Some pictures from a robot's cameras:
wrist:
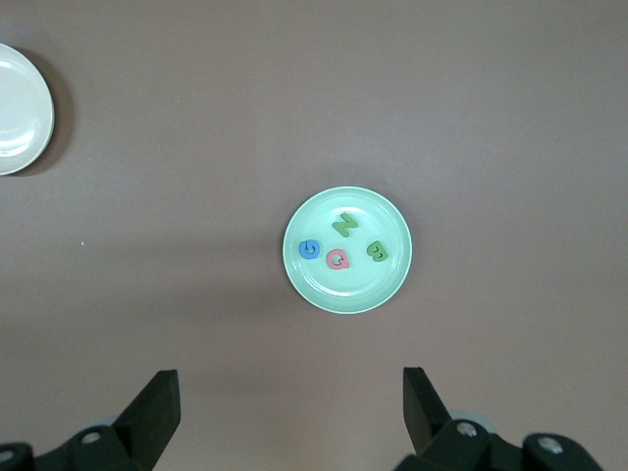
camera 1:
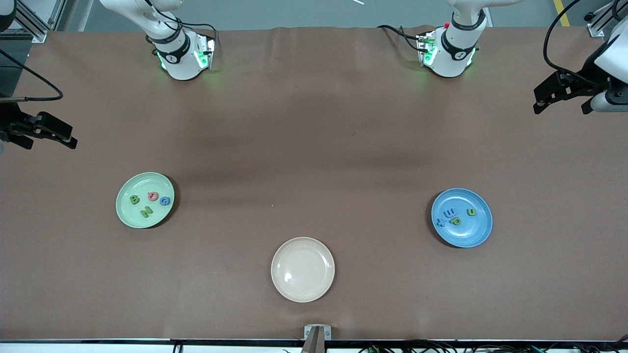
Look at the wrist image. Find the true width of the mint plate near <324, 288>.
I'd put it at 201 mm.
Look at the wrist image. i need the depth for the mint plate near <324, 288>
Roughly 605 mm.
